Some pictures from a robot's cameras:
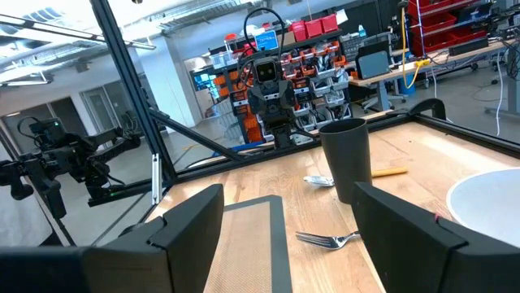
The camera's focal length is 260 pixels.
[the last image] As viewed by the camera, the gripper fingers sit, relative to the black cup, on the left.
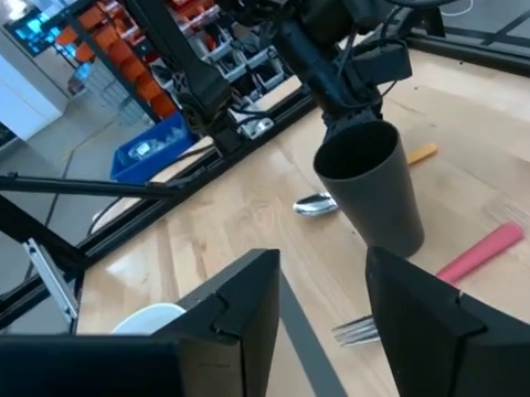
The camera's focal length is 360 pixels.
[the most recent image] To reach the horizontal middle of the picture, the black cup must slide left.
